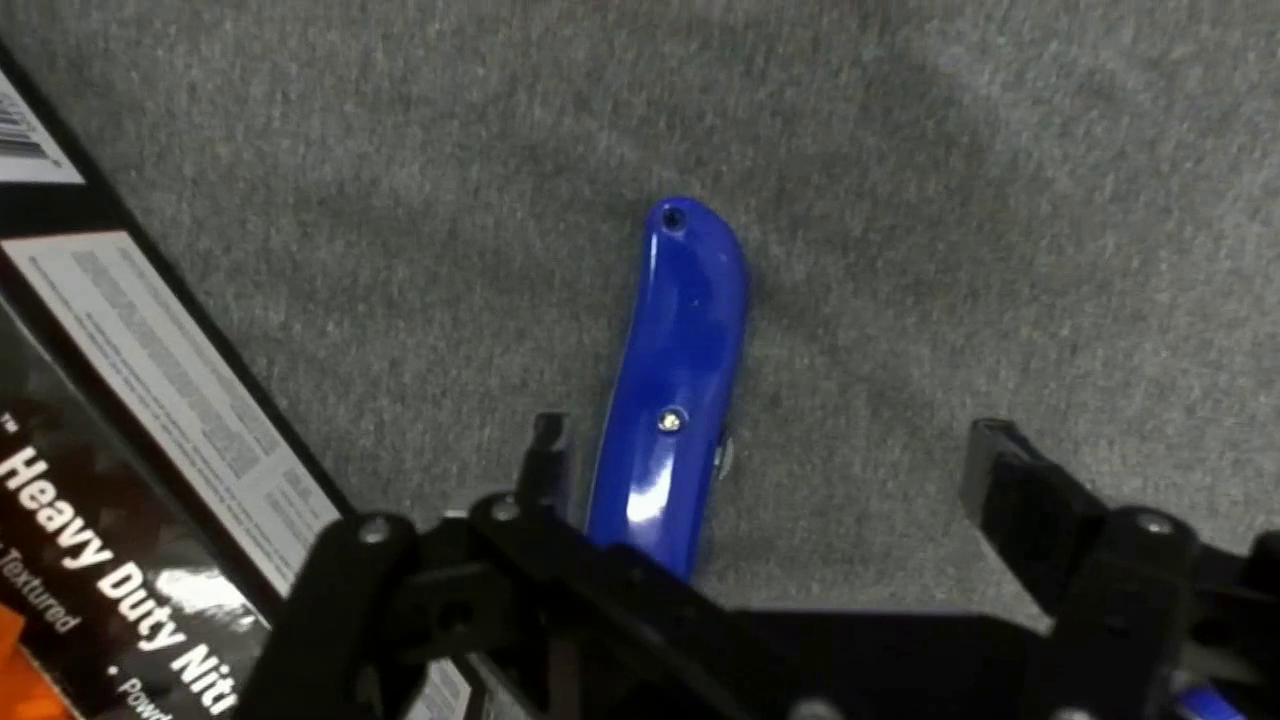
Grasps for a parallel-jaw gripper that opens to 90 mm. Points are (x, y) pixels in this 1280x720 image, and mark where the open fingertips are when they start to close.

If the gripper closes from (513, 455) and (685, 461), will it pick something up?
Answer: No

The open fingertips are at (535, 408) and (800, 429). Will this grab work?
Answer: Yes

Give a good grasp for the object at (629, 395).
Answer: [[577, 361], [767, 398]]

